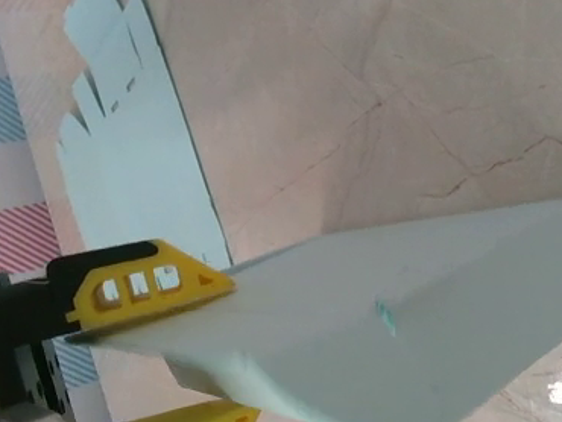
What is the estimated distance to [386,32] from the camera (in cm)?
25.9

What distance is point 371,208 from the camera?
0.290 m

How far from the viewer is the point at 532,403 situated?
234 millimetres

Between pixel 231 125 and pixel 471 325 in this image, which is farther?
pixel 231 125

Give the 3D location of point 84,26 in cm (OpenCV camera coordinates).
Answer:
(-16.7, -15.6, 53.4)

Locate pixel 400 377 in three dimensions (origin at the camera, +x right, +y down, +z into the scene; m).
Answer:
(0.029, 0.040, 0.139)

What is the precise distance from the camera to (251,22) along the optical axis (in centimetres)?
33.7

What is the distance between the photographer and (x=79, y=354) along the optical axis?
0.836m

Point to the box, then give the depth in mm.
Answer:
(445, 308), 149 mm

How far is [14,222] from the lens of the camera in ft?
2.698

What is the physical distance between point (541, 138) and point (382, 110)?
0.262ft

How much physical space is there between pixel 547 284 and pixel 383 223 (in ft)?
0.377

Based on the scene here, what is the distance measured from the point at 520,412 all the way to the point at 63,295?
0.186m

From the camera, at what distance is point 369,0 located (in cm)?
26.3

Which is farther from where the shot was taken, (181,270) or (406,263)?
(181,270)

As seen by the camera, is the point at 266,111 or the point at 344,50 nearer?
the point at 344,50

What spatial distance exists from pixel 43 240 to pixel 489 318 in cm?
77.9

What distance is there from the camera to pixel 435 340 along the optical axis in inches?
5.74
